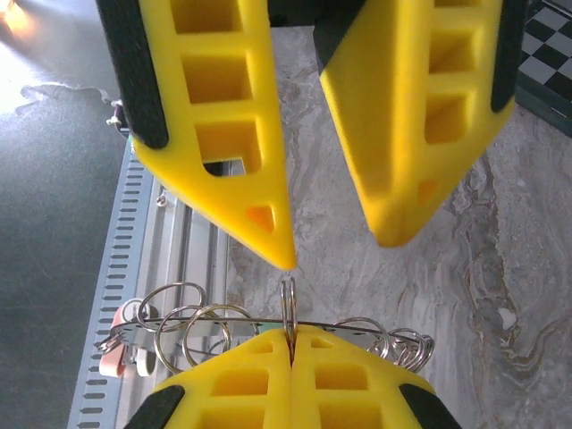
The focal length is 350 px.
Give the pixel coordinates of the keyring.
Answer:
(215,318)

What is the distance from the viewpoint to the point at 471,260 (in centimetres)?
38.6

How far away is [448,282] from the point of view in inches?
14.66

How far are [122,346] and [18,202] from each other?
8.58 inches

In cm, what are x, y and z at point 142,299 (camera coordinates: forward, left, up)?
(32.0, 13.3, -7.8)

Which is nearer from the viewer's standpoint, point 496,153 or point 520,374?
point 520,374

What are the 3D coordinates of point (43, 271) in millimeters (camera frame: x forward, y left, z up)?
(352, 249, -58)

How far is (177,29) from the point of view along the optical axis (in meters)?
0.06

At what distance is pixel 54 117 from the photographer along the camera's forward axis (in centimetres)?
43.8

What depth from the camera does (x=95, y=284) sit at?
0.35 metres

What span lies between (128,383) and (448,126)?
13.44 inches

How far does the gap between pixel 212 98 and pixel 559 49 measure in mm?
622

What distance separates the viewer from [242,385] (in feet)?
0.24

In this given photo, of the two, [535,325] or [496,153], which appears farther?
[496,153]

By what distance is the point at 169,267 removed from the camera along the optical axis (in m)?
0.36

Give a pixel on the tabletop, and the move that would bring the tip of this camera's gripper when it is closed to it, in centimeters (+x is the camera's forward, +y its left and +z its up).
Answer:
(500, 269), offset (28.9, -23.5, -2.5)

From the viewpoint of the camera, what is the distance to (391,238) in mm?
82

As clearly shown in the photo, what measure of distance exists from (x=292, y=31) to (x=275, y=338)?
0.55m
